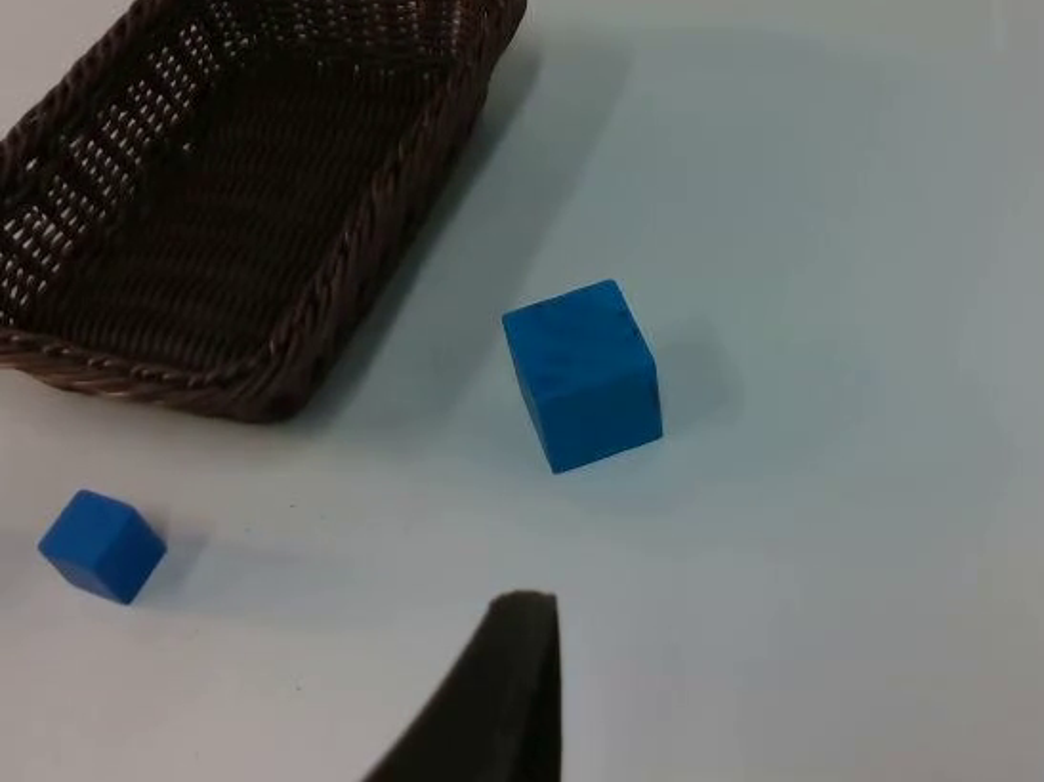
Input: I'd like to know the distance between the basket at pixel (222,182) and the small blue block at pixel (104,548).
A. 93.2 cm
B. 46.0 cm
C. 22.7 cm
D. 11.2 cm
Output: C
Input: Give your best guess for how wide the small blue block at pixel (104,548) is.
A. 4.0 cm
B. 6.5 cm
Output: A
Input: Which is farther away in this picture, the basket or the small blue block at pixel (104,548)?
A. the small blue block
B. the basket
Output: B
